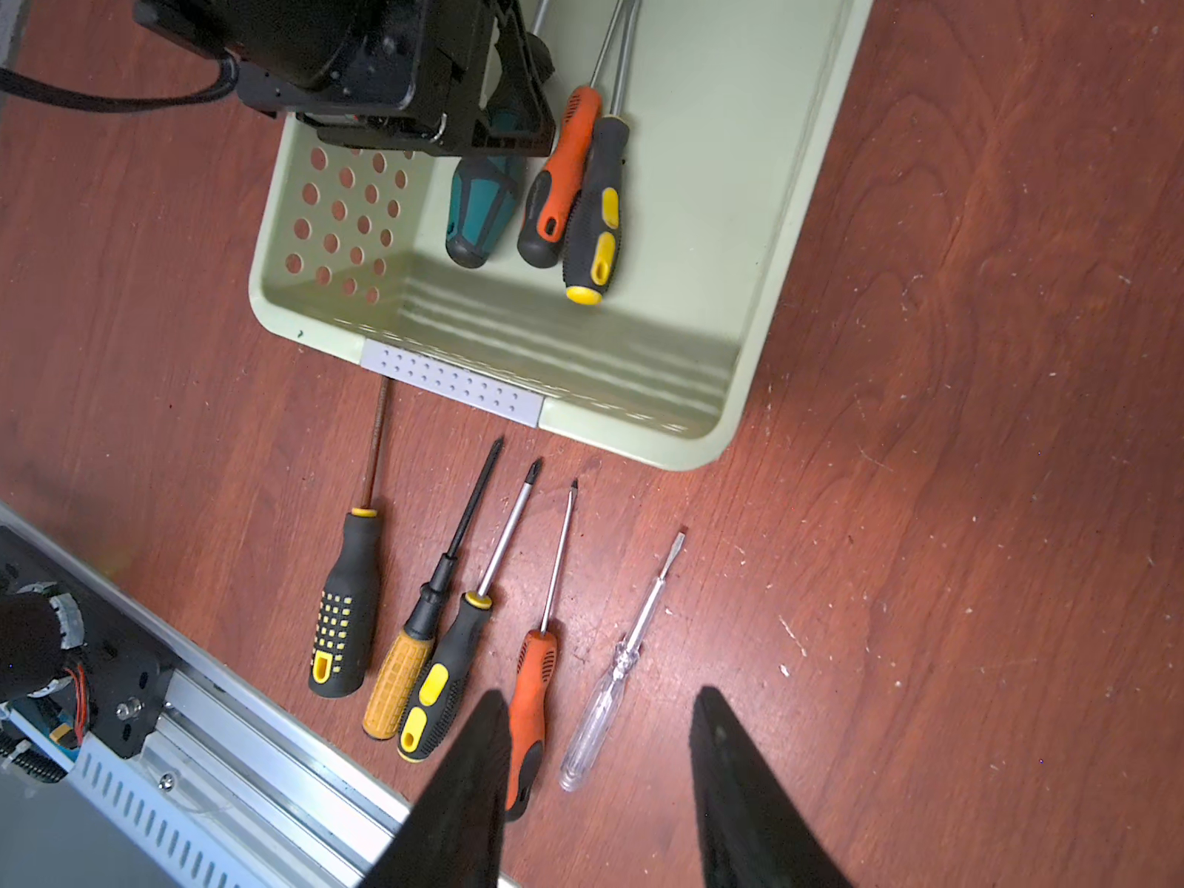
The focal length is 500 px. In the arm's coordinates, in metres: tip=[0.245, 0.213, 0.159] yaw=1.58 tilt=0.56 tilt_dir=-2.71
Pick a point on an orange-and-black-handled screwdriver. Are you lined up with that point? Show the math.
Orange-and-black-handled screwdriver: pixel (542, 645)
Going straight down, the gripper lands at: (692, 566)
Gap right in the image: about -0.072 m
Gap up in the image: about -0.038 m
Image right, in the arm's axes = (cos(yaw), sin(yaw)) = (cos(1.58), sin(1.58)) = (-0.009, 1.000)
Image up, in the arm's axes = (-sin(yaw), cos(yaw)) = (-1.000, -0.009)
Move = gap right * image right + gap up * image up = -0.072 * (-0.009, 1.000) + (-0.038) * (-1.000, -0.009) = (0.039, -0.072) m
Goal = tip + move = (0.245, 0.213) + (0.039, -0.072) = (0.284, 0.141) m
Distance to move = sqrt(0.039^2 + (-0.072)^2) = 0.082 m
Lined up (within 0.02 m)? 0.082 >= 0.02, so no
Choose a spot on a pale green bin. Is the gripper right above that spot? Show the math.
Pale green bin: pixel (631, 374)
Going straight down, the gripper lands at: (692, 566)
Gap right in the image: about -0.030 m
Gap up in the image: about 0.087 m
Image right, in the arm's axes = (cos(yaw), sin(yaw)) = (cos(1.58), sin(1.58)) = (-0.009, 1.000)
Image up, in the arm's axes = (-sin(yaw), cos(yaw)) = (-1.000, -0.009)
Move = gap right * image right + gap up * image up = -0.030 * (-0.009, 1.000) + 0.087 * (-1.000, -0.009) = (-0.087, -0.031) m
Goal = tip + move = (0.245, 0.213) + (-0.087, -0.031) = (0.158, 0.182) m
Distance to move = sqrt((-0.087)^2 + (-0.031)^2) = 0.092 m
Lined up (within 0.02 m)? 0.092 >= 0.02, so no
